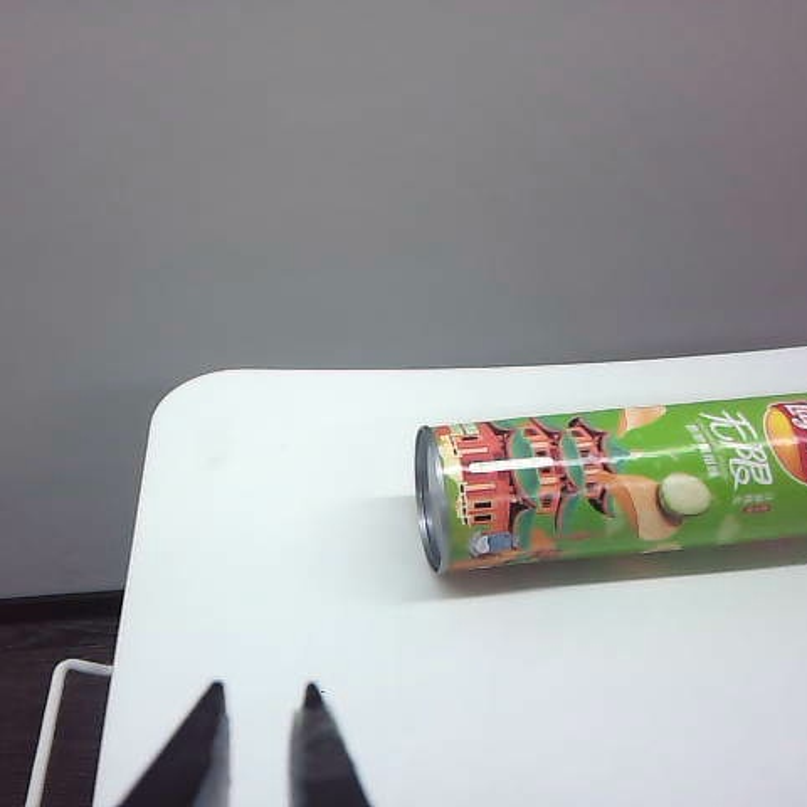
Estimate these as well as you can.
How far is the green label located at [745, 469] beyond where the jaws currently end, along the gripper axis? around 20.4cm
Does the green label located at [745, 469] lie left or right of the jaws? right
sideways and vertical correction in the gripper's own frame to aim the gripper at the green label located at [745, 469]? right by 17.8cm, down by 9.9cm
